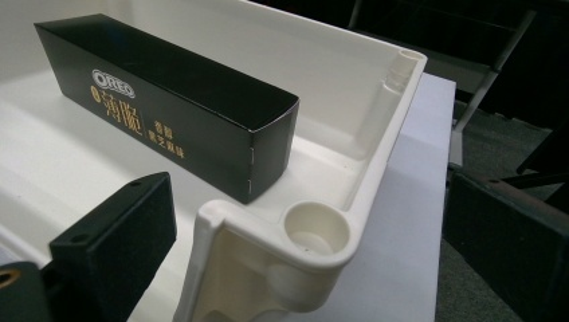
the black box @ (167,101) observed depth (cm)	16.1
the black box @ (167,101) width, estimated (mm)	69
